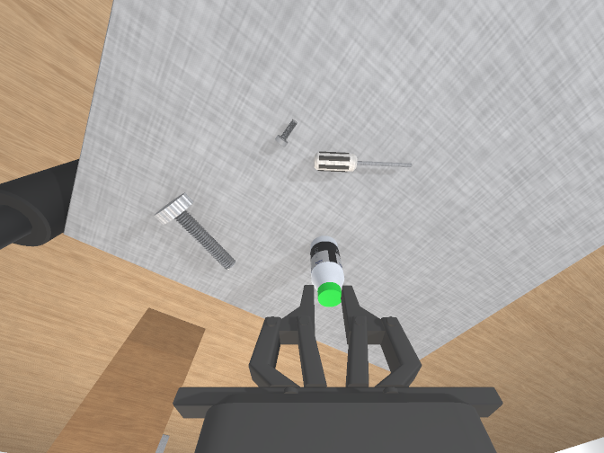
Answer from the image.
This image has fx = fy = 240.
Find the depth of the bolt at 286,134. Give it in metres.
0.286 metres
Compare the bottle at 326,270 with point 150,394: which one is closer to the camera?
the bottle at 326,270
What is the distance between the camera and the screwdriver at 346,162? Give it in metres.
0.290 metres
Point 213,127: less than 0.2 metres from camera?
no
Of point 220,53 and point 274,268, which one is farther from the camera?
point 274,268
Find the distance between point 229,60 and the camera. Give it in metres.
0.259 metres
